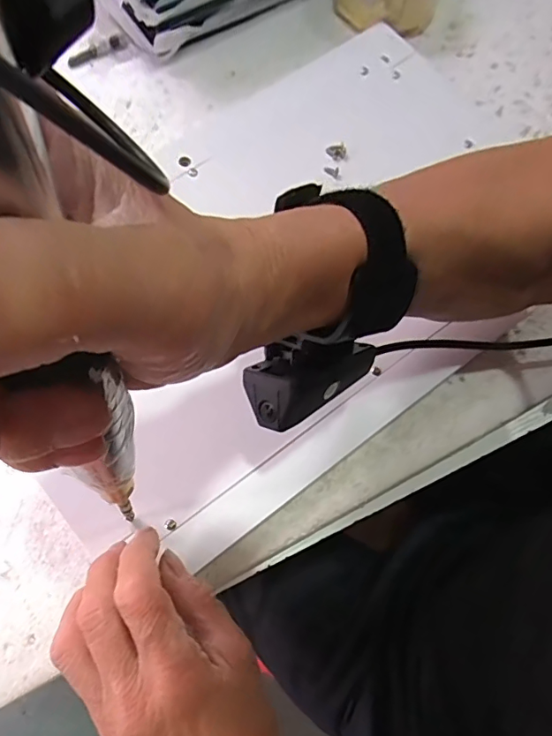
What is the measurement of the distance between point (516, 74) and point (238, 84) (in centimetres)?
23.4

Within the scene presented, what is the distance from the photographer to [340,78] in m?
0.467

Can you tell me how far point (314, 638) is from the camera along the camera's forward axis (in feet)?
1.402

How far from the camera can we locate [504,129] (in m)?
0.488

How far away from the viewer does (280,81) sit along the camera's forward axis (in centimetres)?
47.1

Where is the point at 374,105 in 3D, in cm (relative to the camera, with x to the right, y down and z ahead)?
(7.2, -18.9, 46.5)

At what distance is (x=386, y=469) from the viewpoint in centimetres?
32.1

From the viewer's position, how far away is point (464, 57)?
0.518 m

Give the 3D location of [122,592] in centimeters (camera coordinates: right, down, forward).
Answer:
(-6.8, 10.1, 19.6)

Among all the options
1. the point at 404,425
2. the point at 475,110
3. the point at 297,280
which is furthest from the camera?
the point at 475,110

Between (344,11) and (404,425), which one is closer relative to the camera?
(404,425)

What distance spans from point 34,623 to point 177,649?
11.2 cm

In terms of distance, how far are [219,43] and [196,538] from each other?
409 millimetres

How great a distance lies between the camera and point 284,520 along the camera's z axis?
0.293 m

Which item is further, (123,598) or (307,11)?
(307,11)

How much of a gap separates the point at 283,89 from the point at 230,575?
15.27 inches

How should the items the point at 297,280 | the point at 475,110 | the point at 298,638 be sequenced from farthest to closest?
1. the point at 475,110
2. the point at 298,638
3. the point at 297,280

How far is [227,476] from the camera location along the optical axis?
289 mm

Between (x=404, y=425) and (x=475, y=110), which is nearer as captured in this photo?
(x=404, y=425)

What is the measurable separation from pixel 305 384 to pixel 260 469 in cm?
7.7

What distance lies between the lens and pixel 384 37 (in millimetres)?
486

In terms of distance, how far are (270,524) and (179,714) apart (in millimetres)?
128

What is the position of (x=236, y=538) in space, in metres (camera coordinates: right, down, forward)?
(-0.024, 0.105, 0.277)
